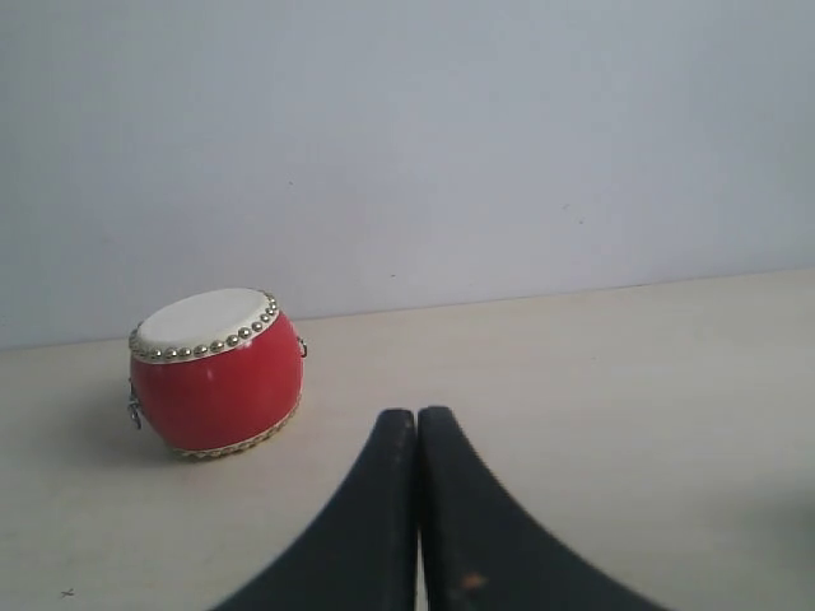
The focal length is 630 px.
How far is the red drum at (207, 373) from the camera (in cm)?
49.0
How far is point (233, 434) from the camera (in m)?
0.496
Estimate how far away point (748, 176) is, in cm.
62.3
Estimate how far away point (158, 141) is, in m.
0.658
